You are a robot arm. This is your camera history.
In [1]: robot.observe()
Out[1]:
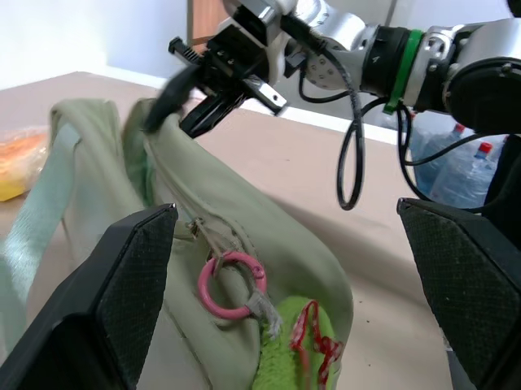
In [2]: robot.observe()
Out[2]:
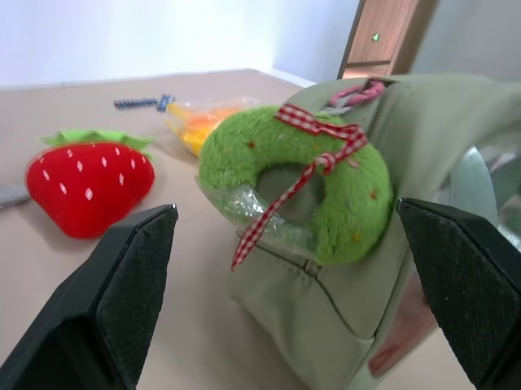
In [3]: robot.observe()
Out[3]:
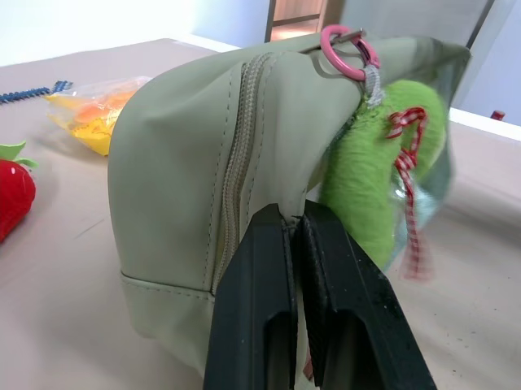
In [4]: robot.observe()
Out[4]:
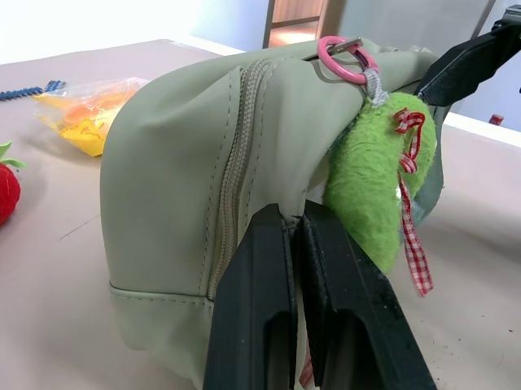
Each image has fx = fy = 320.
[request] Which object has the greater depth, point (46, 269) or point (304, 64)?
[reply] point (46, 269)
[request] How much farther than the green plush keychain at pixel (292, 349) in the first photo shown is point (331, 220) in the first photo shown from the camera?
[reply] roughly 24.8 cm
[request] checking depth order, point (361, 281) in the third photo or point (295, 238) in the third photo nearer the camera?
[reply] point (361, 281) in the third photo
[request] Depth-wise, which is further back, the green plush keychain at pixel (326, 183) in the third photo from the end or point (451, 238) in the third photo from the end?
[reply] the green plush keychain at pixel (326, 183) in the third photo from the end
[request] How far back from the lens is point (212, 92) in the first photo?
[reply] roughly 26.7 cm
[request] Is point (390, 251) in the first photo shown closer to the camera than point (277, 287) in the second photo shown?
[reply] no
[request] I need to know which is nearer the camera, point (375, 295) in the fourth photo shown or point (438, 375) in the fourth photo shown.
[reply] point (375, 295) in the fourth photo shown
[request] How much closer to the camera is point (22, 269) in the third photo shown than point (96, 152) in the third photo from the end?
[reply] 3.4 cm
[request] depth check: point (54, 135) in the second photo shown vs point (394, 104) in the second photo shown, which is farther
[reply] point (54, 135) in the second photo shown
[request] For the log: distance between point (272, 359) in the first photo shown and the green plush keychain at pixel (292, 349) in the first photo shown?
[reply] roughly 1.0 cm
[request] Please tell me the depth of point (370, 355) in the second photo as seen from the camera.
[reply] roughly 12.8 cm
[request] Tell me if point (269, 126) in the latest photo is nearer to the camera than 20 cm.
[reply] yes
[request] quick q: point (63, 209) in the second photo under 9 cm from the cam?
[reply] no
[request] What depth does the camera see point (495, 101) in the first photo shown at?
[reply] roughly 22.2 cm
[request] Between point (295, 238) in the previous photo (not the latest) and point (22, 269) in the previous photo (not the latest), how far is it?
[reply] roughly 20.7 cm
